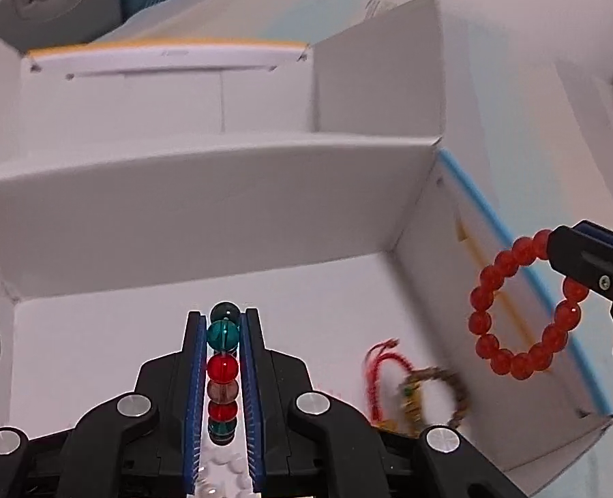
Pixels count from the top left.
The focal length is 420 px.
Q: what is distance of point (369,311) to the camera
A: About 13.1 inches
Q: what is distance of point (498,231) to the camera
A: About 10.0 inches
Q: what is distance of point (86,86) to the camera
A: About 14.8 inches
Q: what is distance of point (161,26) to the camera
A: About 25.6 inches
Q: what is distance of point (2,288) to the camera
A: About 9.5 inches
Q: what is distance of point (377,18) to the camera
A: About 13.7 inches
